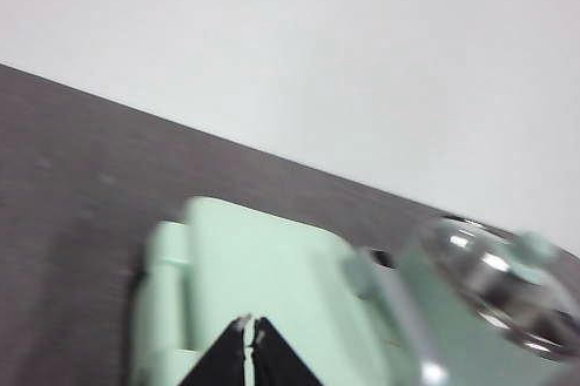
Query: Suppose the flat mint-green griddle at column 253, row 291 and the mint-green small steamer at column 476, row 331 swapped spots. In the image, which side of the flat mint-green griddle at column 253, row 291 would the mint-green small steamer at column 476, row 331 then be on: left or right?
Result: Left.
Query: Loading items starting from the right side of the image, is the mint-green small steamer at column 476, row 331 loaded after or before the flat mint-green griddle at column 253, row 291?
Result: Before.
